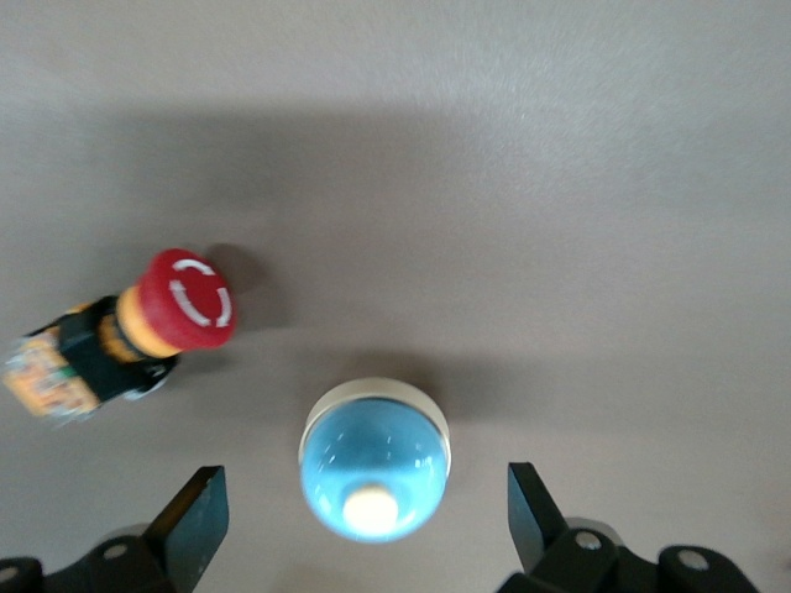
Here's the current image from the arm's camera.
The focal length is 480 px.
Q: Check whether the width of the bell is under 10 cm.
A: yes
